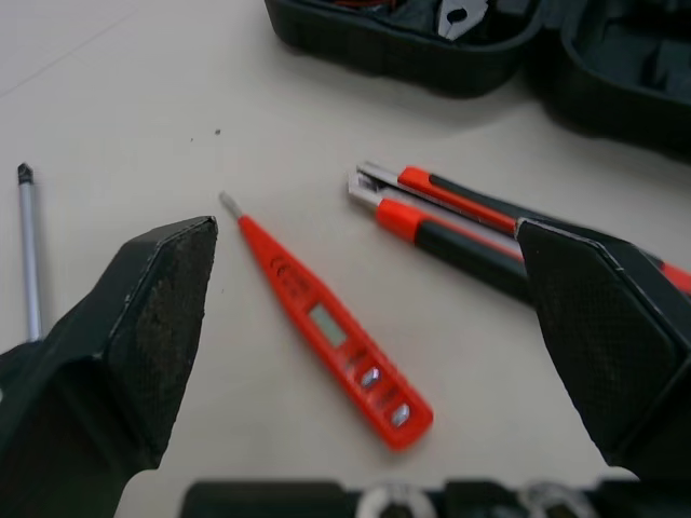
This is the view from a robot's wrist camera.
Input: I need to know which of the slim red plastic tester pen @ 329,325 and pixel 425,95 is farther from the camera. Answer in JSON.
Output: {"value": "pixel 425,95"}
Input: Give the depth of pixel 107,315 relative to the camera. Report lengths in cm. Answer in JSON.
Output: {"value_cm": 5.7}
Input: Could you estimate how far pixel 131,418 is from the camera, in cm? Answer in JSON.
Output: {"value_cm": 6.0}
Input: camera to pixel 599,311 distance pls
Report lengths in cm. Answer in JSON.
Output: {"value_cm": 6.8}
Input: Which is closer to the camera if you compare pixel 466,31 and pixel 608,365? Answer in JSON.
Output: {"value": "pixel 608,365"}
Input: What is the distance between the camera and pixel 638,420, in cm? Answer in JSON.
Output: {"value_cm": 6.1}
